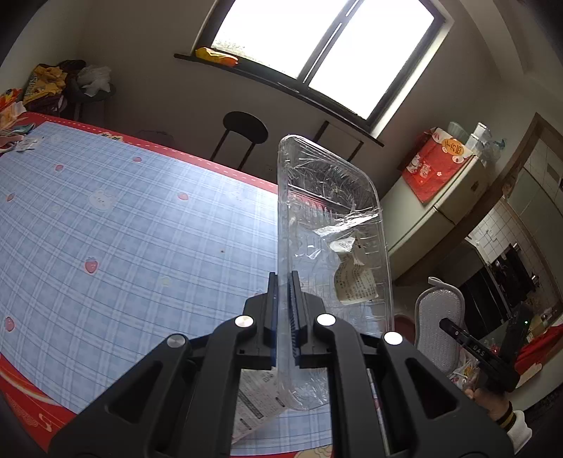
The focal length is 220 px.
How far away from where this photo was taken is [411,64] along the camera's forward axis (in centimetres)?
111.1

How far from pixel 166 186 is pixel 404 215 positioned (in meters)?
1.591

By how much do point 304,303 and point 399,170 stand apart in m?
1.900

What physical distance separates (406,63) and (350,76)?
544 mm

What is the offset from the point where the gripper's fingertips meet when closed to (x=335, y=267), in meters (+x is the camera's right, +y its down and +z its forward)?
(0.041, -0.004, 0.027)

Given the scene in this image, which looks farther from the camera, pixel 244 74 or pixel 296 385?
pixel 244 74

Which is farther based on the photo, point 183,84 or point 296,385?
point 183,84

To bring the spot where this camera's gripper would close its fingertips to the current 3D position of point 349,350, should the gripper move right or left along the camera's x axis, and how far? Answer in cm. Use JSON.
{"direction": "right", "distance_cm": 2.3}

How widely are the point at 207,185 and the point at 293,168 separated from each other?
1.271 ft

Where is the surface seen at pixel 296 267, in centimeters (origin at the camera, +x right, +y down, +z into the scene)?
(1.0, 2.8, 14.5)

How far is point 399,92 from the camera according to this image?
127.0 centimetres

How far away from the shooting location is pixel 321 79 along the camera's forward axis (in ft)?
4.024

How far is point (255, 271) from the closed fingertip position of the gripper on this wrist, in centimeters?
28.0

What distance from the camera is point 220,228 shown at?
43.3 centimetres

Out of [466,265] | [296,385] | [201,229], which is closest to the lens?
[296,385]

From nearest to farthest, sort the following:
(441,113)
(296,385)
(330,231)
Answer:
1. (296,385)
2. (330,231)
3. (441,113)

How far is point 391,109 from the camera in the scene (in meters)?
1.345

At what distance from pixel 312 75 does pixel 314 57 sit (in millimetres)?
133

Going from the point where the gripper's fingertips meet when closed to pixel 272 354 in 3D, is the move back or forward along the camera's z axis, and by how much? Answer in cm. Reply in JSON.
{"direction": "back", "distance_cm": 6.3}

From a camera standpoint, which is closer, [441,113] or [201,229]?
[201,229]

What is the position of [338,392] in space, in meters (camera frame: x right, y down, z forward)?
(0.016, 0.046, 0.045)

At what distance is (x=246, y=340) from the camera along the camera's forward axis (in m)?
0.071

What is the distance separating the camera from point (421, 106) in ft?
4.143

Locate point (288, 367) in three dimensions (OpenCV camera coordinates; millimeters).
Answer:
(4, 90, 117)

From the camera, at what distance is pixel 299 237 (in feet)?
0.504

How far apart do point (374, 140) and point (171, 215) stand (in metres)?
1.543

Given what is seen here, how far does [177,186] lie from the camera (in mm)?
454
